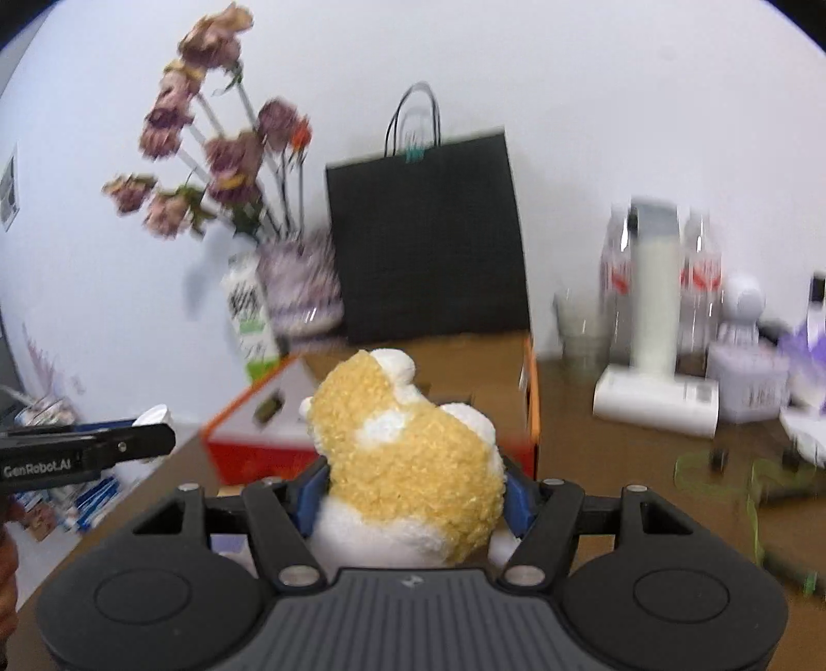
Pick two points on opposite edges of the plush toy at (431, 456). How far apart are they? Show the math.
Actual span ≈ 5.6 cm
Endpoints: (328, 463), (497, 452)
Span in pixels = √((497 − 328)² + (463 − 452)²) = 169 px
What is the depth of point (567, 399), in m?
0.448
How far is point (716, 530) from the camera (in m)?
0.214
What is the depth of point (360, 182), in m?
0.465
